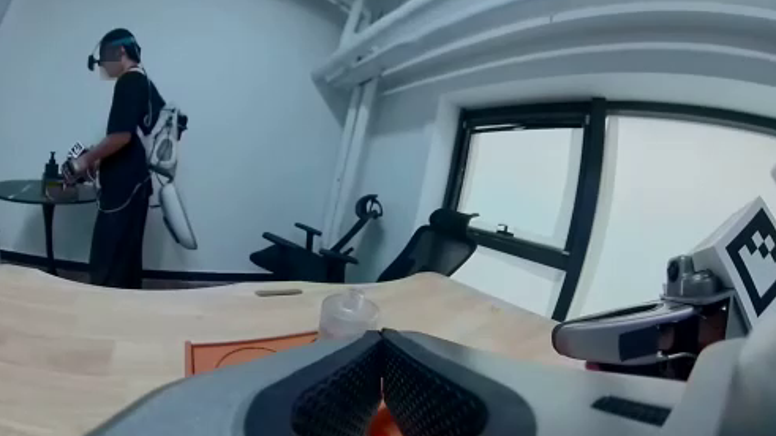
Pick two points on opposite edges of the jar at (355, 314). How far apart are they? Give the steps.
Real size ~ 6.3 cm
Edge pixels: (320, 314), (378, 314)
Size in the image = 378 - 320 = 58 px
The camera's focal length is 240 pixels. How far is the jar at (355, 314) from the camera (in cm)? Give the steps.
Depth = focal length * real size / size in the image = 240 * 6.3 / 58 = 26.1 cm
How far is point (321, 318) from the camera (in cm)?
24.9
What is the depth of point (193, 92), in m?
1.42
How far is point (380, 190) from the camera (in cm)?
185.7
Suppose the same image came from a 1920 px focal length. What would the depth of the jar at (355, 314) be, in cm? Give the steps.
Depth = focal length * real size / size in the image = 1920 * 6.3 / 58 = 208.6 cm
